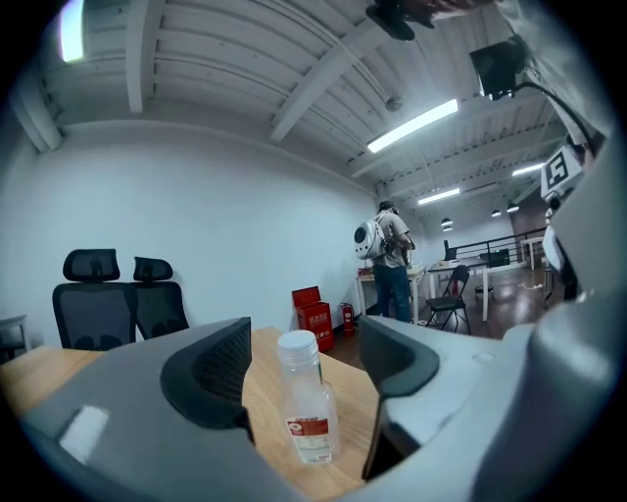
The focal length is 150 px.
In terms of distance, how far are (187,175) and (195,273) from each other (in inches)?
26.91

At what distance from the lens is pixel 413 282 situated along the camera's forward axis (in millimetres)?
1328

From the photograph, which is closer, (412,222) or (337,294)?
(337,294)

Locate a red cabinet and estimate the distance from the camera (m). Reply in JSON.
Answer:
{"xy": [316, 312], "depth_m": 1.212}

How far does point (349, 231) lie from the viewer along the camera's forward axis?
6.342 feet

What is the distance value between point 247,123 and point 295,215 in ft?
3.373

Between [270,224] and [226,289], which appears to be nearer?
[226,289]

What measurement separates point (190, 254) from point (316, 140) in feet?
5.802

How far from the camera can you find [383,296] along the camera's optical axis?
4.077 ft

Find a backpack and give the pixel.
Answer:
[366,240]

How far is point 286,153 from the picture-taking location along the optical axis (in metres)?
1.347

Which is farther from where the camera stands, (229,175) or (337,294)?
(337,294)

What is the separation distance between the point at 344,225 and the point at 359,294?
36.38 inches

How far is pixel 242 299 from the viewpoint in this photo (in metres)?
0.985

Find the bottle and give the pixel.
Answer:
(310, 406)

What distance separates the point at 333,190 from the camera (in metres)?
1.847

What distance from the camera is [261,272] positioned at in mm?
1120

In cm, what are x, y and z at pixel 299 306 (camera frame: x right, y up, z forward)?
(-12.5, -50.9, 128.5)

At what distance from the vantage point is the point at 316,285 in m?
1.460

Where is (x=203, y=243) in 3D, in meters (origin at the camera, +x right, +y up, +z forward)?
(-0.729, 0.044, 0.852)
